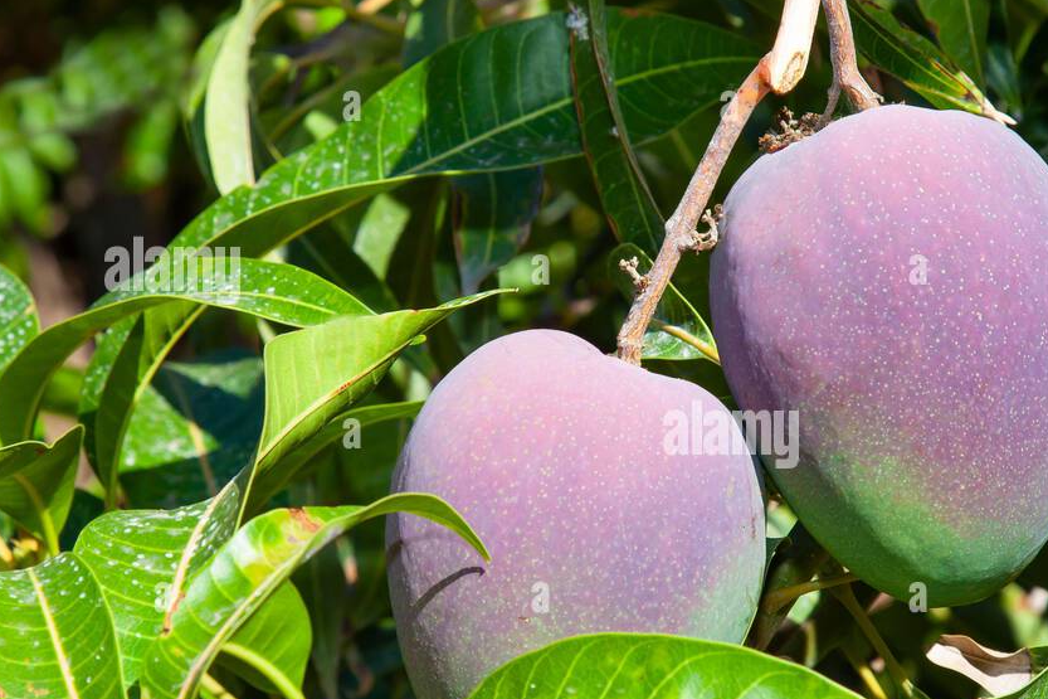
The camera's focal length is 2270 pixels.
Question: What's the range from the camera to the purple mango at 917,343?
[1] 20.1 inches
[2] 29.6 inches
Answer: [1]

